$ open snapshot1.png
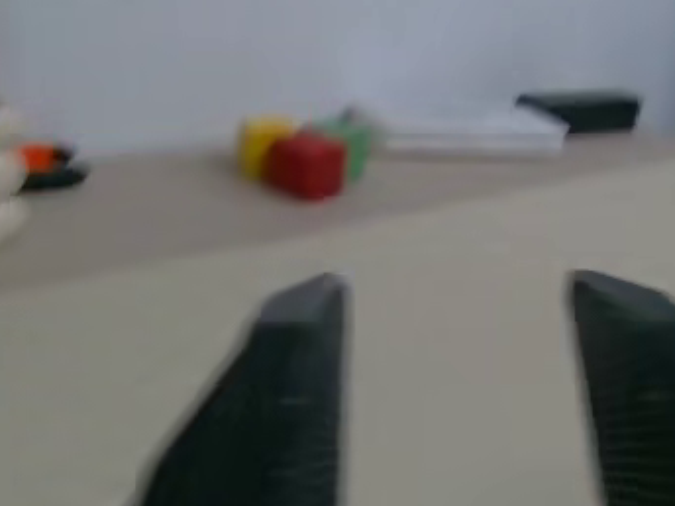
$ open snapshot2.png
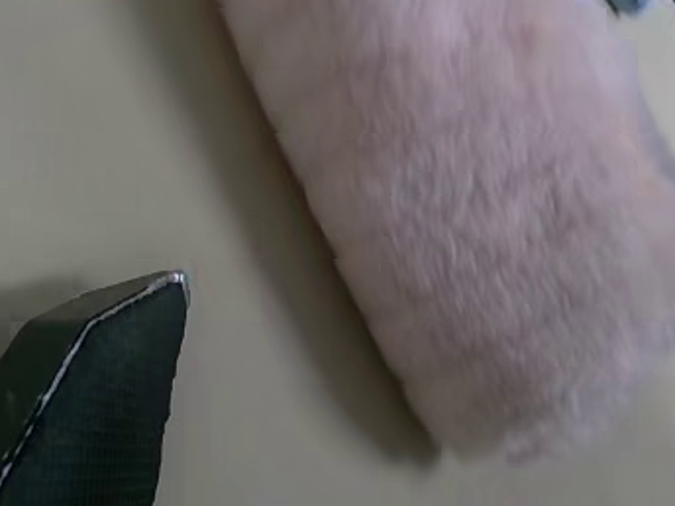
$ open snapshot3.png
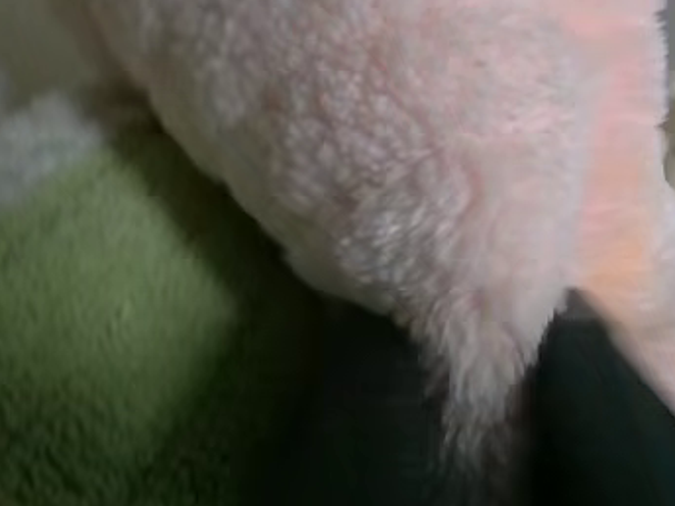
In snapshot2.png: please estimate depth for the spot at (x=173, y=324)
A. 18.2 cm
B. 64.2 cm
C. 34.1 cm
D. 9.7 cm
D
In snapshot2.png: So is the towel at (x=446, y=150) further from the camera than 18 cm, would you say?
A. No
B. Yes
A
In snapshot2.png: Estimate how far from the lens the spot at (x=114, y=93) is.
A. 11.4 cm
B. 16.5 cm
A
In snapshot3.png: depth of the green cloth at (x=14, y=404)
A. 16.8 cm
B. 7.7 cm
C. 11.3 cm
B
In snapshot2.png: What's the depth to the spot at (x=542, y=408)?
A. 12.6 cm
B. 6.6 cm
A
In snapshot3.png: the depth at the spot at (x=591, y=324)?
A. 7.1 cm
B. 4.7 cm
A
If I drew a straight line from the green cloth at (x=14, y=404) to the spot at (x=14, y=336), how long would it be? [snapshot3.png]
0.7 cm
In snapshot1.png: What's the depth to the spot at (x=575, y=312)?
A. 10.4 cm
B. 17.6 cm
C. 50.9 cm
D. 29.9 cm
A
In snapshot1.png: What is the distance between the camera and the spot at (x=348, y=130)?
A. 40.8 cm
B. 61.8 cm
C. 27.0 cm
B
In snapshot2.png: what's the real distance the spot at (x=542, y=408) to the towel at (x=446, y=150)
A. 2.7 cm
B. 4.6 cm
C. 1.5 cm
B
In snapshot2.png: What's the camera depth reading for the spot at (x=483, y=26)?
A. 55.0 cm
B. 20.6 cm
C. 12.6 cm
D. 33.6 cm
C
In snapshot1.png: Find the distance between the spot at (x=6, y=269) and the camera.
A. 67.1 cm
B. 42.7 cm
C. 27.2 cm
B
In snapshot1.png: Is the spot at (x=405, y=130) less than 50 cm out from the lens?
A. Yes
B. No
B
